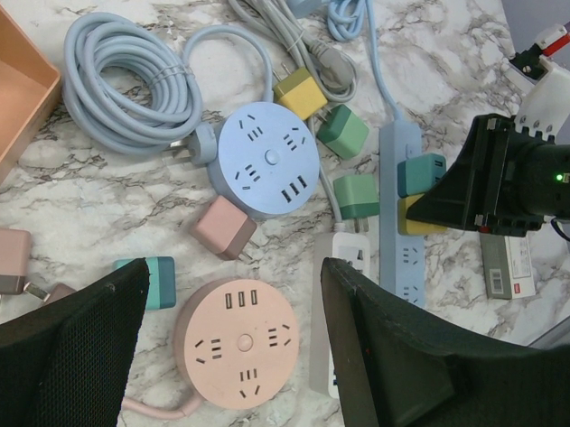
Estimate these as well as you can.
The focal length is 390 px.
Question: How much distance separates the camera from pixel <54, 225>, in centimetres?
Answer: The camera is 28.8 cm from pixel <54, 225>.

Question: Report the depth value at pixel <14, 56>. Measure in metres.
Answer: It's about 0.268 m away.

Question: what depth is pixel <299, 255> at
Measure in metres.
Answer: The camera is 0.401 m from pixel <299, 255>.

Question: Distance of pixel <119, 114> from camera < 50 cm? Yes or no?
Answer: Yes

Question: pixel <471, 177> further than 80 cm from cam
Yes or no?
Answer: No

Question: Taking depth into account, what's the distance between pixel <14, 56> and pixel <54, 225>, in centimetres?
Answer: About 12.6 cm apart.

